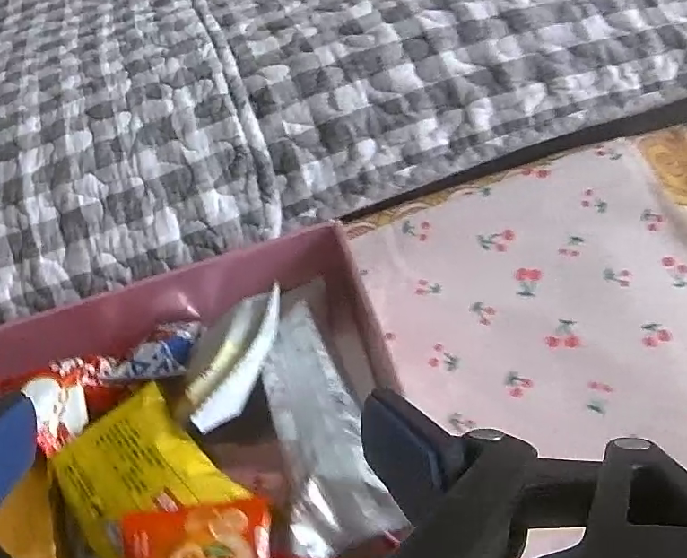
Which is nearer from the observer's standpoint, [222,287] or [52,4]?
[222,287]

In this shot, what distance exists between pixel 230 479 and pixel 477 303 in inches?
5.60

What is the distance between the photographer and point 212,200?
32.3 cm

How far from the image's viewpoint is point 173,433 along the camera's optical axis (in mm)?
240

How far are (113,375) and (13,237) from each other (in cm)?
11.1

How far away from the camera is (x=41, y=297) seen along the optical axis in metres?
0.32

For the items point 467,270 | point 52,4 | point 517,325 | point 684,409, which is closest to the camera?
point 684,409

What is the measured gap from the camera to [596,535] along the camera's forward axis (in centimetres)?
7.1

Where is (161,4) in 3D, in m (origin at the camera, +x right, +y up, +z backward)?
(-0.128, 0.203, -0.450)

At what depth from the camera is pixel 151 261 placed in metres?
0.32

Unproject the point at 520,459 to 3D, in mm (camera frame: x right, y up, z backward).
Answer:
(26, -26, -92)

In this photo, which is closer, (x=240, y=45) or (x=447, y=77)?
(x=447, y=77)

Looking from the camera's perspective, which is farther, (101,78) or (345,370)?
(101,78)

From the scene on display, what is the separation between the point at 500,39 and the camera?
0.35m

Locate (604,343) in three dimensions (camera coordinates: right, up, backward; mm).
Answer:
(116, -29, -279)

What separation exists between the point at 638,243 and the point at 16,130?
0.35 metres

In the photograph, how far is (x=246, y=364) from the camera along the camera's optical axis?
249 mm

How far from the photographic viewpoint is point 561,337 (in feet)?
0.94

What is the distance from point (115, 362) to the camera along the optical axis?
0.952 ft

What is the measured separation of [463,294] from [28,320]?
0.21 metres

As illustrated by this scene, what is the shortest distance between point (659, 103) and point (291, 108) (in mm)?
209

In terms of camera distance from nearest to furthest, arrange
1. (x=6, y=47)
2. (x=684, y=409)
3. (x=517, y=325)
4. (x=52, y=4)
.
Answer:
(x=684, y=409) → (x=517, y=325) → (x=6, y=47) → (x=52, y=4)

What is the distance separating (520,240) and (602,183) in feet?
0.18
